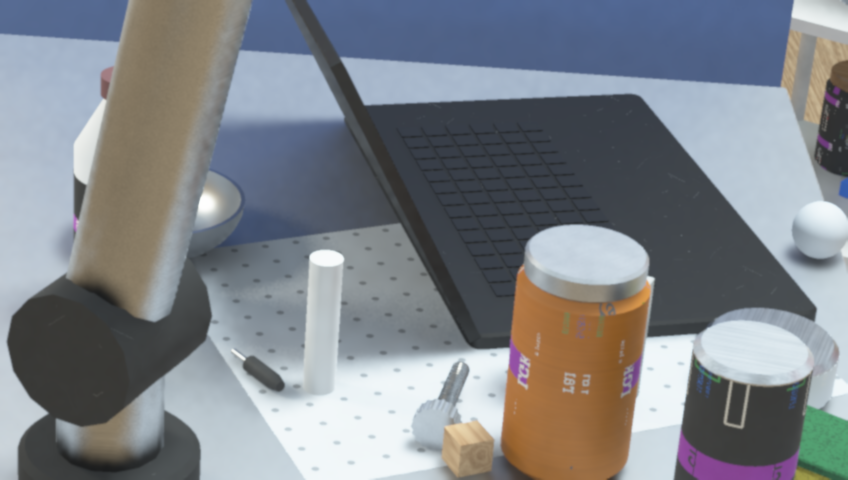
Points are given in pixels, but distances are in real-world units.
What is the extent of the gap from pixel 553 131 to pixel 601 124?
42 millimetres

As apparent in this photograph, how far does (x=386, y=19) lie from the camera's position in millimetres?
1944

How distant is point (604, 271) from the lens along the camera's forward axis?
1.28 meters

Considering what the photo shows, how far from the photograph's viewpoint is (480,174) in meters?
1.67

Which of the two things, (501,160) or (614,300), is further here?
(501,160)

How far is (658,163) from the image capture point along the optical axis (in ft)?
5.60

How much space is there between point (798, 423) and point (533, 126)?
1.800ft

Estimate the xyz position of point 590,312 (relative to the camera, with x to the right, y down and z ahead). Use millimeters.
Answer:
(92, 40, 1274)

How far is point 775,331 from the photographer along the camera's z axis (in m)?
1.26

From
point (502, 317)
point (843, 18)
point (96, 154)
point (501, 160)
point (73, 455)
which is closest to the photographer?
point (96, 154)

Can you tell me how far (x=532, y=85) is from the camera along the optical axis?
1852mm

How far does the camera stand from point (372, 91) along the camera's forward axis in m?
1.82

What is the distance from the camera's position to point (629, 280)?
1276mm

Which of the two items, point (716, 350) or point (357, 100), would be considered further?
point (357, 100)

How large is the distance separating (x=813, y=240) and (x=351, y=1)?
0.52m

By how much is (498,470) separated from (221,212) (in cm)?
33.4

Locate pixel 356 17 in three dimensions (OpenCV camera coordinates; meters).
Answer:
(-0.057, -0.188, 1.943)
